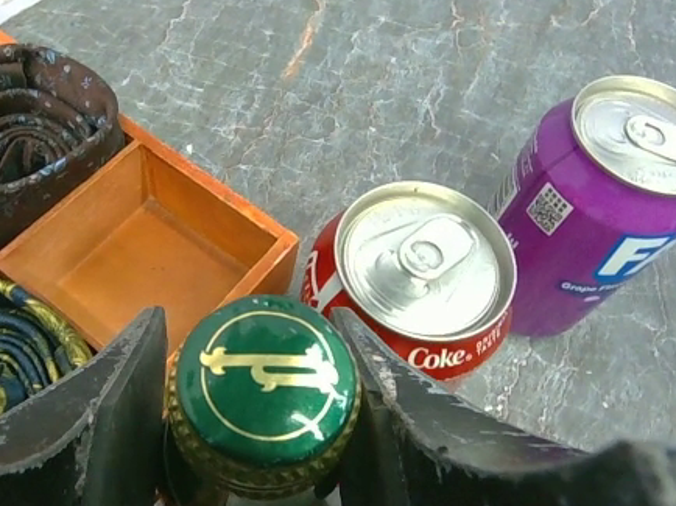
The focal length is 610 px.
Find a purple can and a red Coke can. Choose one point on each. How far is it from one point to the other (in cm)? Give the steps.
Purple can: at (616, 198), depth ≈ 20.3 cm
Red Coke can: at (421, 268), depth ≈ 17.7 cm
Gap in the image plane ≈ 7.6 cm
Depth gap = 20.3 − 17.7 = 2.6 cm
Straight-line distance = √(gap in the image plane² + depth gap²) = √(7.6² + 2.6²) = 8.0 cm
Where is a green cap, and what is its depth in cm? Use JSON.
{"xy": [265, 393], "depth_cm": 9.0}
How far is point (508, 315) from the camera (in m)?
0.182
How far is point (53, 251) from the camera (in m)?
0.273
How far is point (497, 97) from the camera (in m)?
0.375
